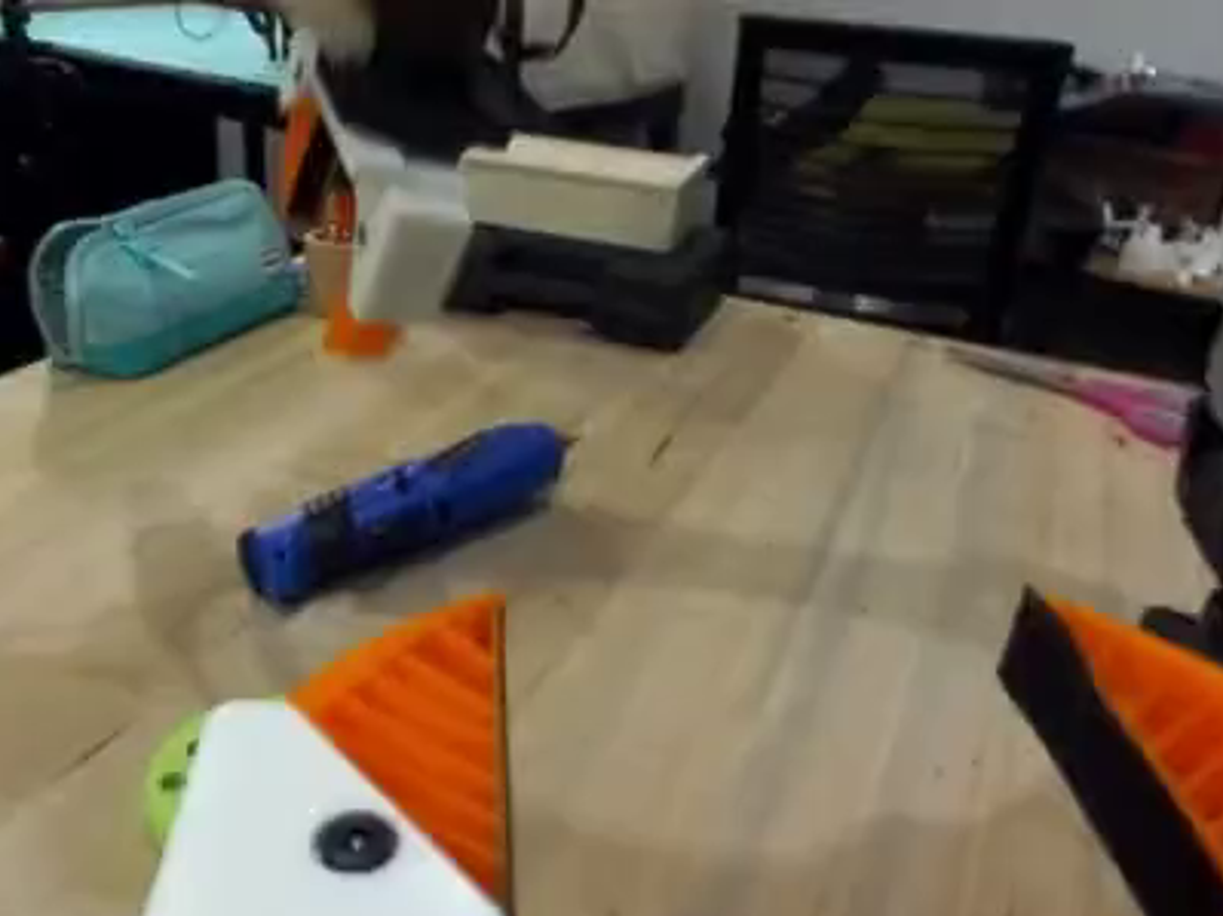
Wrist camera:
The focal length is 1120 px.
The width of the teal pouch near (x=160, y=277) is 0.108 m.
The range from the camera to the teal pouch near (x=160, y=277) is 0.766 m.
